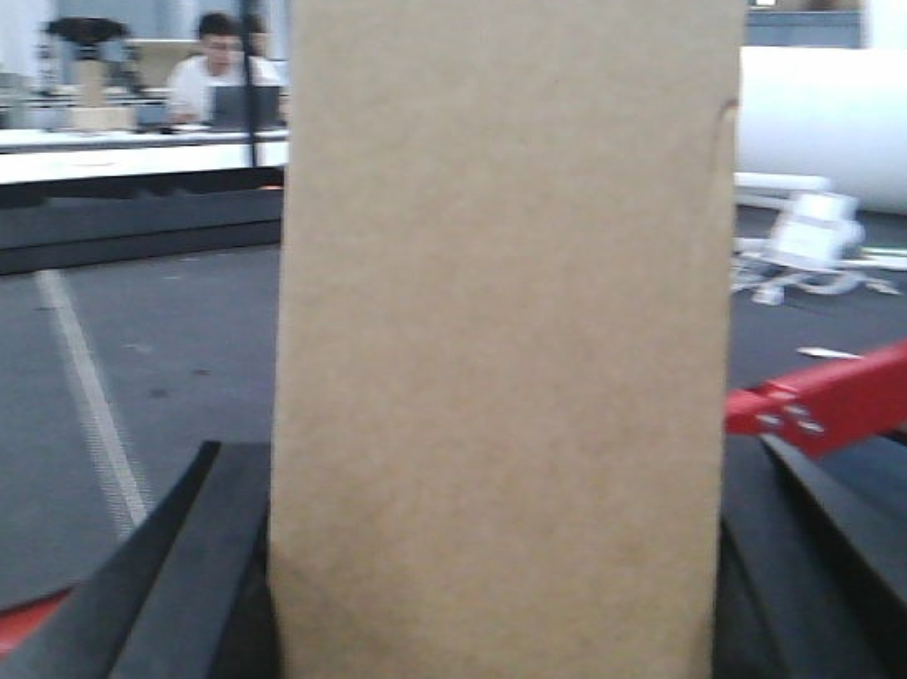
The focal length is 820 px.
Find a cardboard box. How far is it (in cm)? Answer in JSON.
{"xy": [504, 279], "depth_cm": 9.3}
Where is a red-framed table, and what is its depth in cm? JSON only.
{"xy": [877, 385], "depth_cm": 81.7}
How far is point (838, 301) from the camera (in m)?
1.132
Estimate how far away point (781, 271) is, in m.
1.213
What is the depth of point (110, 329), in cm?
101.0
